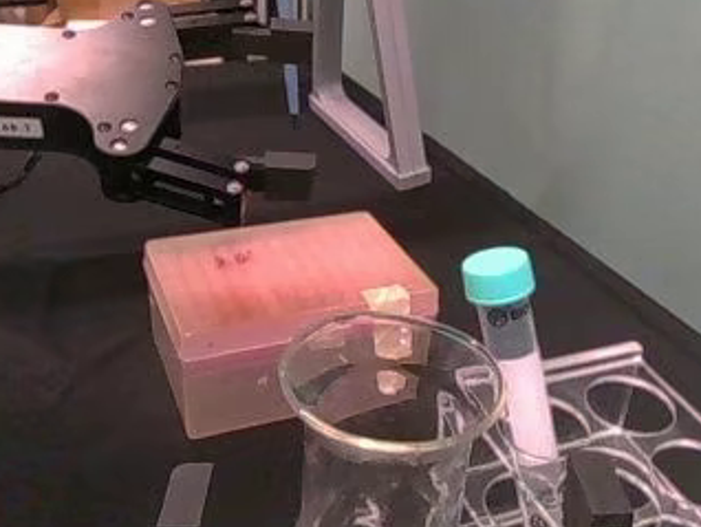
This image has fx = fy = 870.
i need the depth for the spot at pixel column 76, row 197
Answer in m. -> 0.549 meters
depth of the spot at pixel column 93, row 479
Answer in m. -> 0.349 meters
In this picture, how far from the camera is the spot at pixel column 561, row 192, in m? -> 1.127 meters
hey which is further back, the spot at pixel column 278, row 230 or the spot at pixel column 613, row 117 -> the spot at pixel column 613, row 117
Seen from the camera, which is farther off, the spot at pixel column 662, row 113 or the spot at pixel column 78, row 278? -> the spot at pixel column 662, row 113
